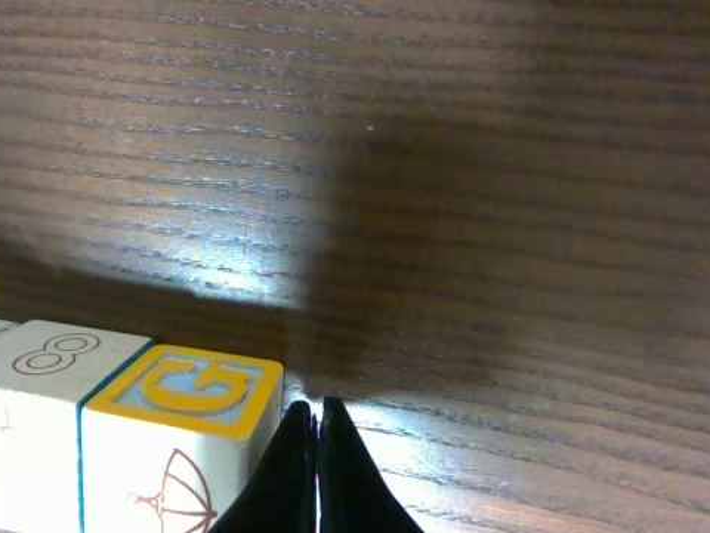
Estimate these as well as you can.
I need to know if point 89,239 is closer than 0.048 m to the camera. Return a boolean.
false

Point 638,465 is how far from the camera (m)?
about 0.105 m

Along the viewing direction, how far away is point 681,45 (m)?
about 0.087 m

